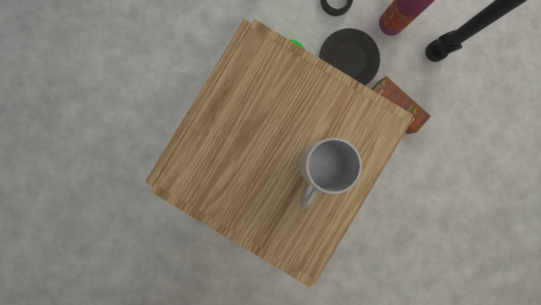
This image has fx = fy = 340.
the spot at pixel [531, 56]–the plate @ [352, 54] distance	62.4 cm.
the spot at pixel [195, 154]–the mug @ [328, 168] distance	21.6 cm.
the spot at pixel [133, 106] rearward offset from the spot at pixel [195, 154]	60.2 cm.
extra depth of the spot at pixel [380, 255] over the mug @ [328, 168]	61.0 cm.
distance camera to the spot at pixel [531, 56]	118.1 cm.
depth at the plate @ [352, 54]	116.6 cm.
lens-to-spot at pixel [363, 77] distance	115.9 cm.
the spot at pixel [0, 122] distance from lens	114.7 cm.
